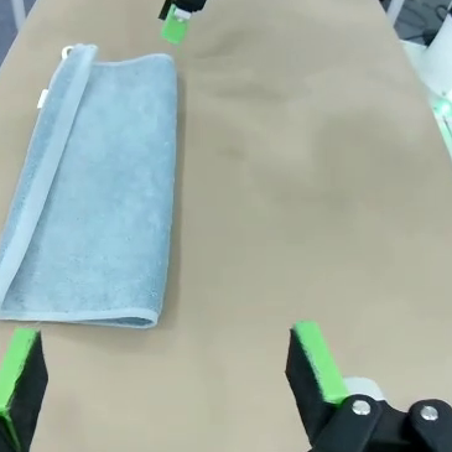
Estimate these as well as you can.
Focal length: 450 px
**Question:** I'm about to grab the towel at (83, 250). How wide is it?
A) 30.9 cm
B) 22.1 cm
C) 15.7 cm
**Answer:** C

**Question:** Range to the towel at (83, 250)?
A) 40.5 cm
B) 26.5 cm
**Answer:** A

